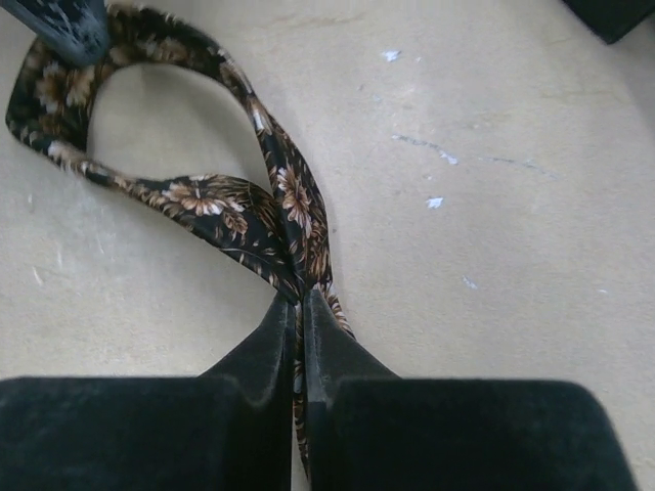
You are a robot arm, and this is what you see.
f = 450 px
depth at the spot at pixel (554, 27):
21.6 centimeters
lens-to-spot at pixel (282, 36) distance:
20.1 centimeters
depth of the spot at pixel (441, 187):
19.5 centimeters
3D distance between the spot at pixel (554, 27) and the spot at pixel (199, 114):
17.1 centimeters
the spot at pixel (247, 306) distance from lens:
17.7 centimeters
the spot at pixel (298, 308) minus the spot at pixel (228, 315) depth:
-5.1 centimeters
